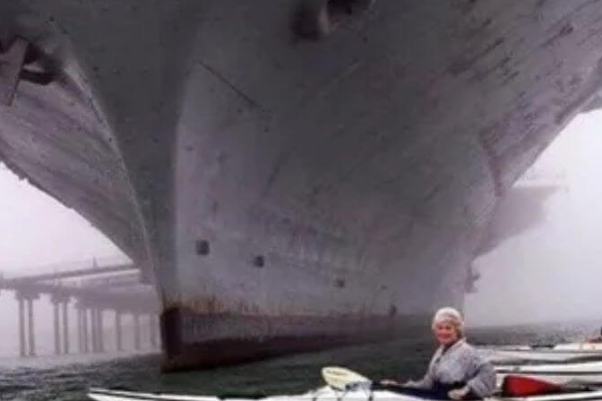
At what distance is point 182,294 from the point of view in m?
14.2

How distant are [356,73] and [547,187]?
43.8 m

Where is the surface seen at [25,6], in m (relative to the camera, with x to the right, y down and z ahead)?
(-4.25, -2.99, 12.00)

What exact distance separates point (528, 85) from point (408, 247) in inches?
241

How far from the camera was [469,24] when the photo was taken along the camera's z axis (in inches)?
595

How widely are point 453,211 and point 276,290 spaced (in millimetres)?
10072

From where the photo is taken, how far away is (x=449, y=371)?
920cm

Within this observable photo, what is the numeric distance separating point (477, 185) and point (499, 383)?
13.2m

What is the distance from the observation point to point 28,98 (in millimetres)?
16033

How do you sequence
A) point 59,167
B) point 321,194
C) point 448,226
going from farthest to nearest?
1. point 448,226
2. point 59,167
3. point 321,194

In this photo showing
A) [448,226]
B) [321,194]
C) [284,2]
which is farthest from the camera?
[448,226]

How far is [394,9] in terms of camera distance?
13.8 metres

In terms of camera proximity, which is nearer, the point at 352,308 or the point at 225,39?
the point at 225,39

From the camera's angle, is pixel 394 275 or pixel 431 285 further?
pixel 431 285

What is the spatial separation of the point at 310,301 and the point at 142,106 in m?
7.02

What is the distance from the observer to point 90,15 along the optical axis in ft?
39.1

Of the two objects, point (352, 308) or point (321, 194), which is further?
point (352, 308)

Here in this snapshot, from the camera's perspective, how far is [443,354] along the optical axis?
9.25 meters

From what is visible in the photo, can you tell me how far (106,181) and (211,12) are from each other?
6937 millimetres

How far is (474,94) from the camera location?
59.1 feet

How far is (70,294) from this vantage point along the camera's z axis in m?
65.2

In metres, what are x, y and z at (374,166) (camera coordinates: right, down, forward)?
(1.71, -0.77, 17.76)

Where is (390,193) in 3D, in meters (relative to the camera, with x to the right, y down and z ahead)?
(2.25, -0.17, 19.36)
